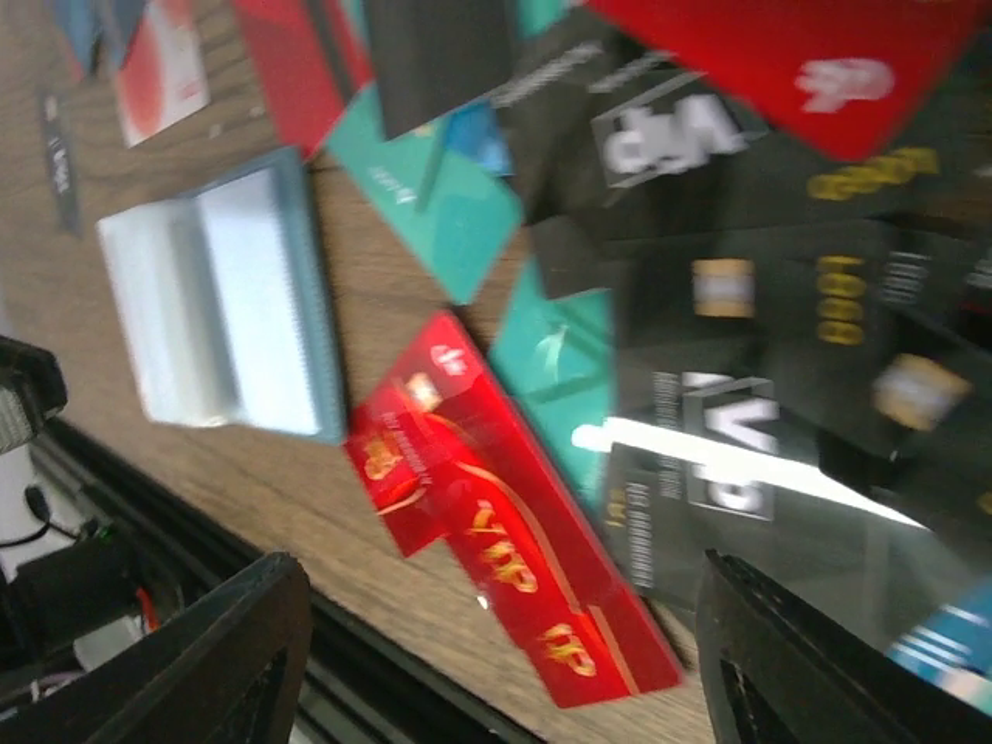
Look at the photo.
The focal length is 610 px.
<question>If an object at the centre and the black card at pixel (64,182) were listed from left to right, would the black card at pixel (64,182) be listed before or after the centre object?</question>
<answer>Before.</answer>
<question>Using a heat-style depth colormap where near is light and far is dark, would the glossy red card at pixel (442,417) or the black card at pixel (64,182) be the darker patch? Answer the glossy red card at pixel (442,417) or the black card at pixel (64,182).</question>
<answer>The black card.</answer>
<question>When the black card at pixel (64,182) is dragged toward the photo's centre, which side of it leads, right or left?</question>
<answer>Right.</answer>
